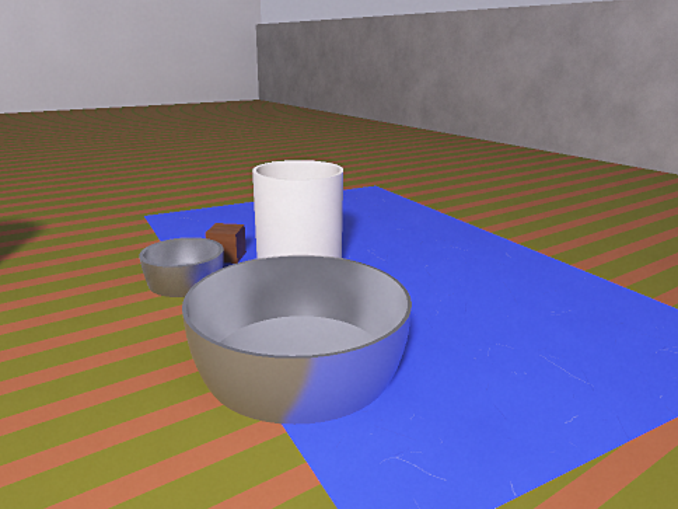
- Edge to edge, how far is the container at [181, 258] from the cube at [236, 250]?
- 10mm
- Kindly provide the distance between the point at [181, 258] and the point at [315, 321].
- 143mm
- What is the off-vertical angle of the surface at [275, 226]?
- 0°
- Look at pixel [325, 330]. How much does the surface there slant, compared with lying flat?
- 0°
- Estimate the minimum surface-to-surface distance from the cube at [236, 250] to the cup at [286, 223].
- 19mm
